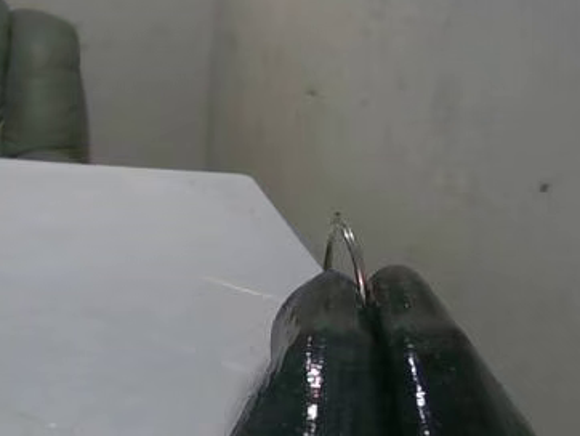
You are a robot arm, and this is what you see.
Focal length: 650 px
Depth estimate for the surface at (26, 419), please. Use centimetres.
About 33.3 centimetres.

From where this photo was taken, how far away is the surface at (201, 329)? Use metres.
About 0.449 metres.

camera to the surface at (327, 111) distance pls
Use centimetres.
About 92.8 centimetres.

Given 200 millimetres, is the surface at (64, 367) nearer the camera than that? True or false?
False.

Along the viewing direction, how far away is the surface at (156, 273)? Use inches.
About 21.1 inches.

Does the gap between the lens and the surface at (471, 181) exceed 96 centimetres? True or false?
False.

